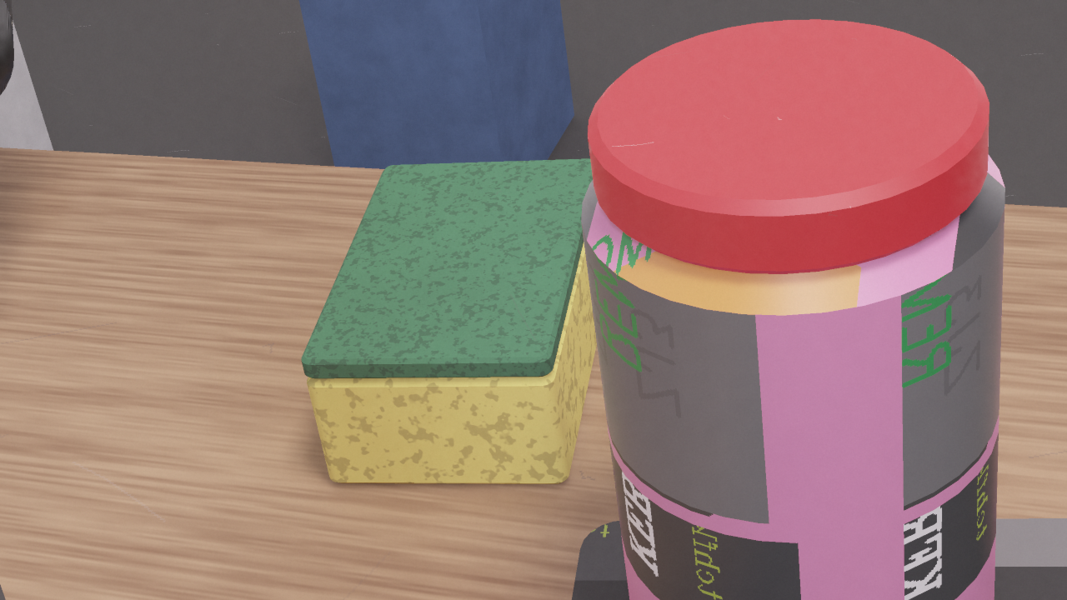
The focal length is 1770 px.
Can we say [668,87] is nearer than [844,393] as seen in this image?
No

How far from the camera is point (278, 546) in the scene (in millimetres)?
444

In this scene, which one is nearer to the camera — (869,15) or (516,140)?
(516,140)

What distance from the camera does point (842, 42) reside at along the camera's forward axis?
34.3cm

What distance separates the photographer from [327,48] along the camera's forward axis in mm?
2066

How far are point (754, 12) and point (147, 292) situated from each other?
2.057m

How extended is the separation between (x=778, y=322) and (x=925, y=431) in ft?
0.133

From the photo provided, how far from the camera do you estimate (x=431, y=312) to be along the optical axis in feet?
1.475

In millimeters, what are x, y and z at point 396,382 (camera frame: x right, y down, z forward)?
(-34, 20, 438)

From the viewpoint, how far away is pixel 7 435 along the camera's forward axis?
0.499m

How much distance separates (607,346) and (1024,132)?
75.44 inches

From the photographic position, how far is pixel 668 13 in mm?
2555

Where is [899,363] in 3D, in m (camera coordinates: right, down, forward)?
(0.065, 0.011, 0.313)

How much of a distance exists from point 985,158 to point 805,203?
0.042 meters

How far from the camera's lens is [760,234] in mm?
300

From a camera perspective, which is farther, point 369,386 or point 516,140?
point 516,140

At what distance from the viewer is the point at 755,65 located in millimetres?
339
